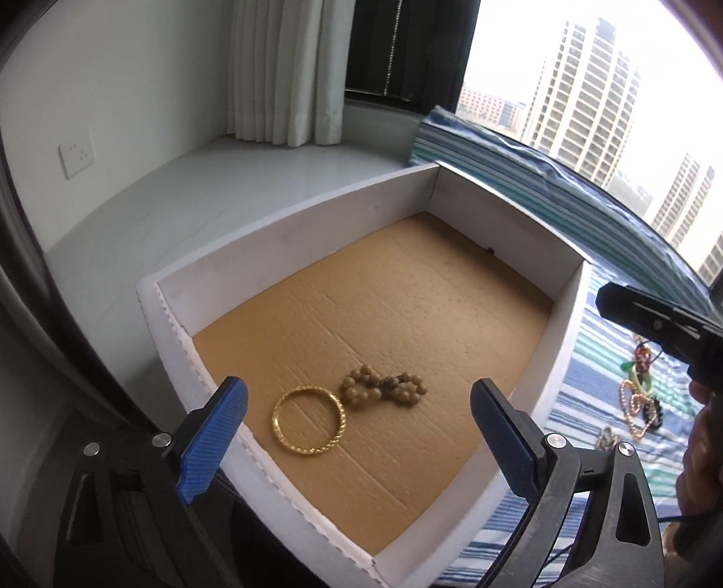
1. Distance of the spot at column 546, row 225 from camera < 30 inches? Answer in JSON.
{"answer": true}
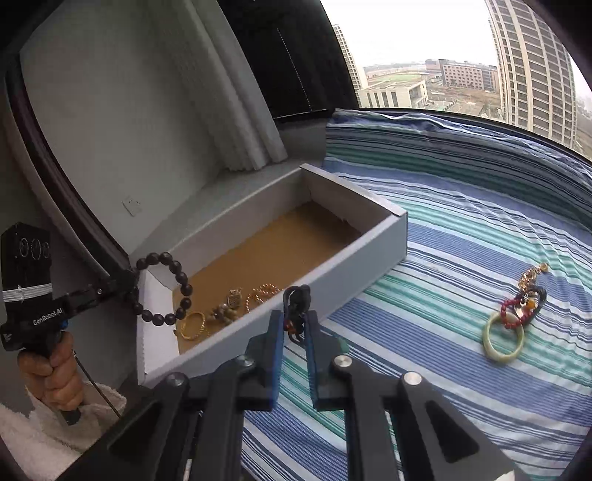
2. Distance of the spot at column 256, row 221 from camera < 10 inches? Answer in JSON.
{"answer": false}
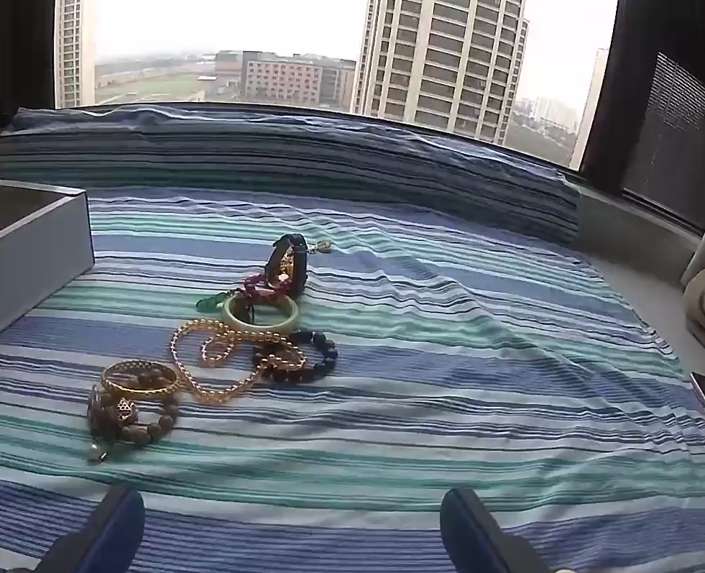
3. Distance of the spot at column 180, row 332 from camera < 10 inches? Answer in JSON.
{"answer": false}
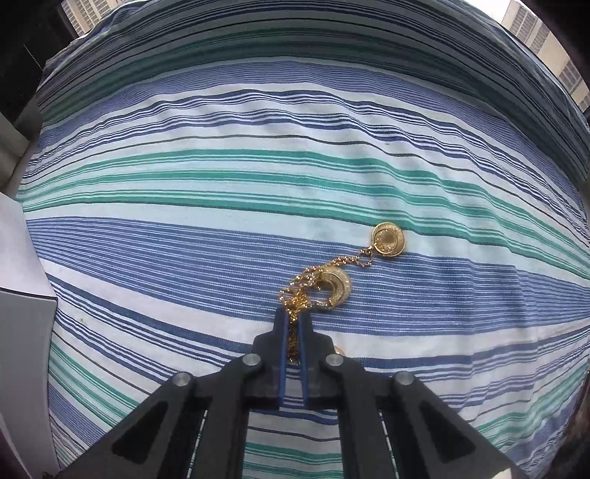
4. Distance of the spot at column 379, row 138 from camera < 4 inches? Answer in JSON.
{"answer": false}
